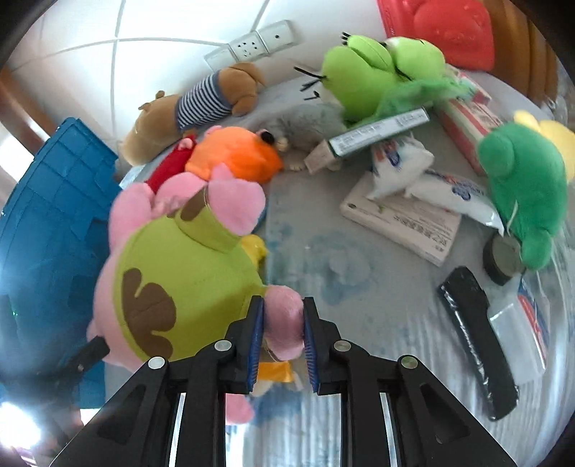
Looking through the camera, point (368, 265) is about 202 mm away.
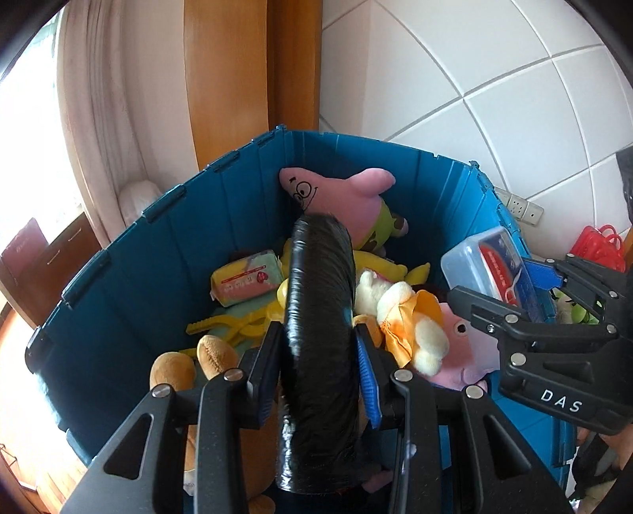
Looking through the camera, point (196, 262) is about 277 mm away.
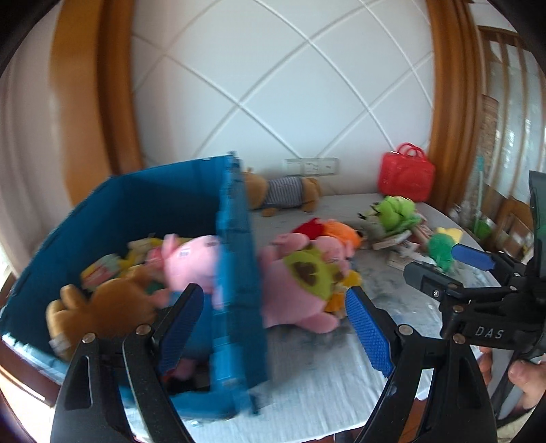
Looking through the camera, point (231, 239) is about 224 mm away.
